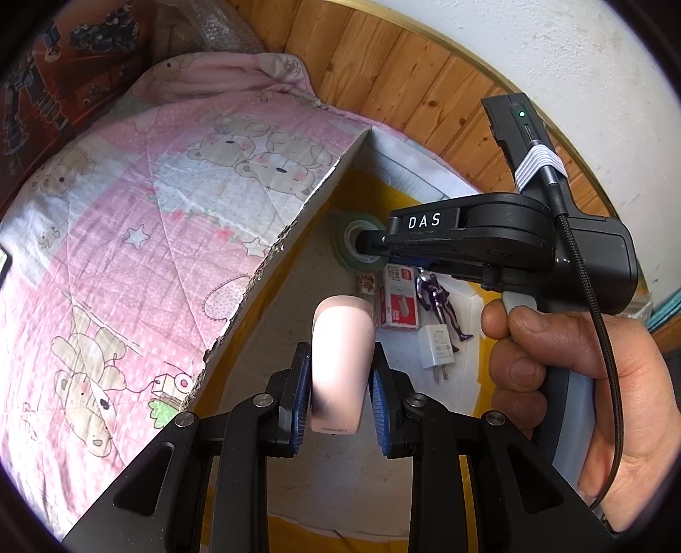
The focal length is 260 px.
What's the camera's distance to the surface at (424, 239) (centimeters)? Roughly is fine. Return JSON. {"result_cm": 11}
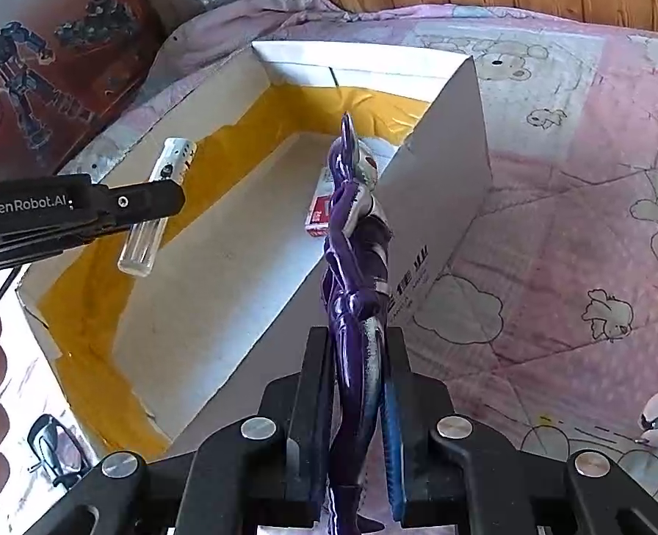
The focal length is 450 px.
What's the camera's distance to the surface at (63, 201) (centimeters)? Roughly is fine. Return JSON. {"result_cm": 15}
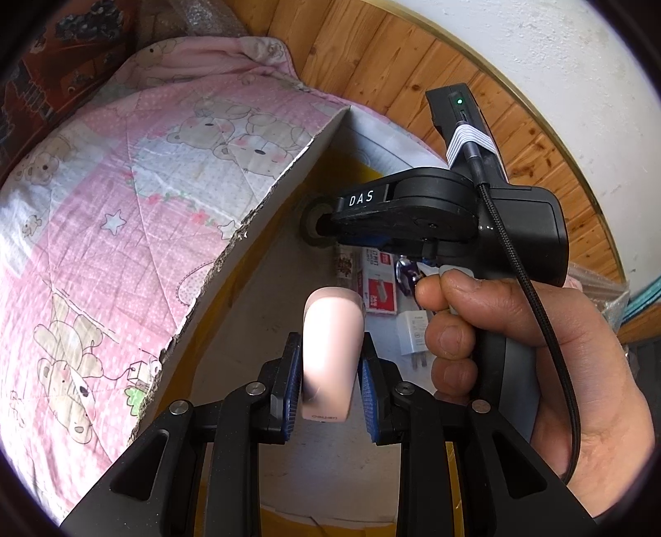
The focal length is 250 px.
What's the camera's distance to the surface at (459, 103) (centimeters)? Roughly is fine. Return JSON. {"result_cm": 10}
